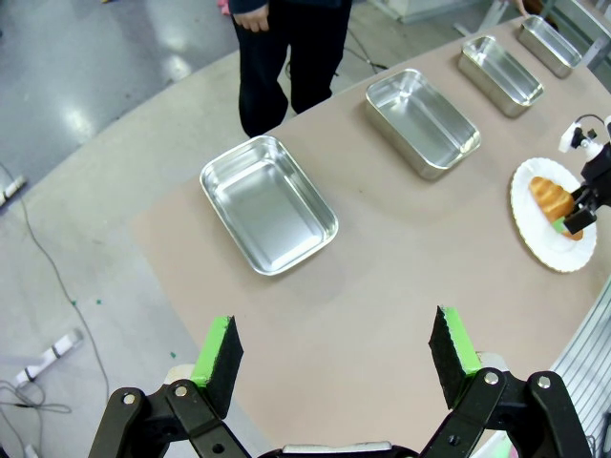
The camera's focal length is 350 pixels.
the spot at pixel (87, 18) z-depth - 1.91 m
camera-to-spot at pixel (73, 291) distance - 1.31 m
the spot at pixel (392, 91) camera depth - 0.55 m
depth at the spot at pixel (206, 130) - 1.60 m
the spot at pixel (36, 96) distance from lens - 1.65 m
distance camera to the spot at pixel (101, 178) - 1.50 m
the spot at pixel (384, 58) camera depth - 1.77 m
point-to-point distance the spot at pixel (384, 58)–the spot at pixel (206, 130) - 1.07 m
